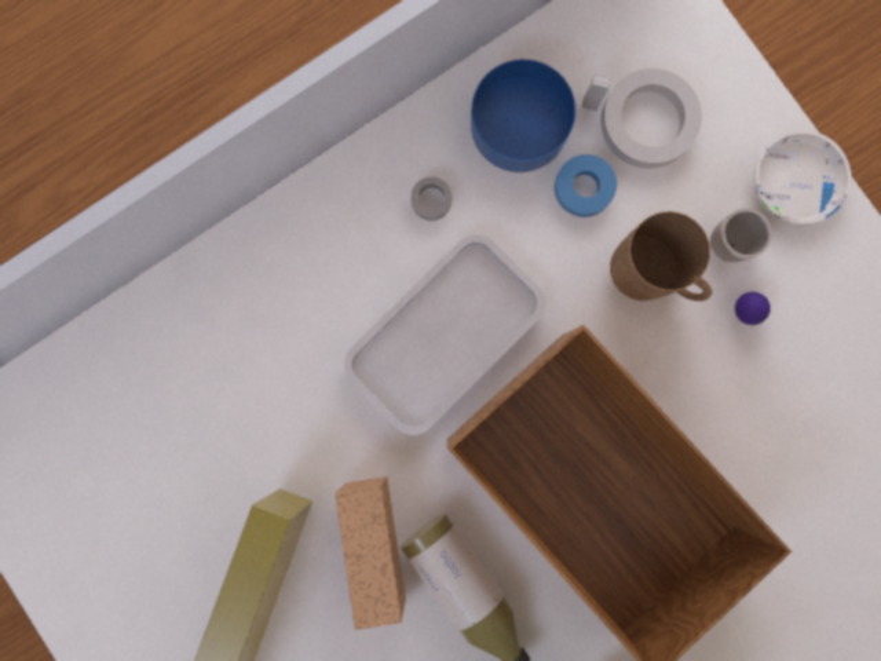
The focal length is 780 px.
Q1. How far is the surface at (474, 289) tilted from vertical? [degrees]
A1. approx. 90 degrees

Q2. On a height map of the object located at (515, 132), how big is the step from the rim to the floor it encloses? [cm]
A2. approx. 4 centimetres

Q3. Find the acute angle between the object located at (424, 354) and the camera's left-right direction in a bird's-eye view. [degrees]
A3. approx. 45 degrees

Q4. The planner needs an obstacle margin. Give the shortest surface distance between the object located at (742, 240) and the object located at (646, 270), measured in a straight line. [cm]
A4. approx. 4 centimetres

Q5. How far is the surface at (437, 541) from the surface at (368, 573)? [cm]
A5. approx. 8 centimetres

